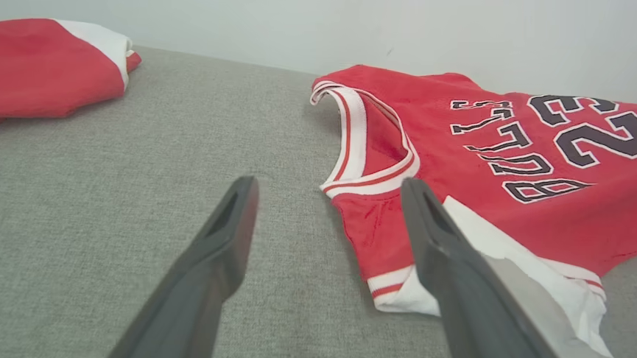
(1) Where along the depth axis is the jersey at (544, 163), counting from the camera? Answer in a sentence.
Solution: The jersey at (544, 163) has a depth from the camera of 11.5 in.
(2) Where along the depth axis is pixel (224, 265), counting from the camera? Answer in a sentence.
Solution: Pixel (224, 265) has a depth from the camera of 3.1 in.
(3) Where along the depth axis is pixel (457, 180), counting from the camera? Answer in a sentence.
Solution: Pixel (457, 180) has a depth from the camera of 10.9 in.
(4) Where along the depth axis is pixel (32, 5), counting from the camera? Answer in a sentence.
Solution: Pixel (32, 5) has a depth from the camera of 20.6 in.
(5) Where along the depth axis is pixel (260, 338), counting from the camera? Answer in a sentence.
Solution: Pixel (260, 338) has a depth from the camera of 7.1 in.
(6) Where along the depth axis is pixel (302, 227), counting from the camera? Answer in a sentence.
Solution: Pixel (302, 227) has a depth from the camera of 9.0 in.
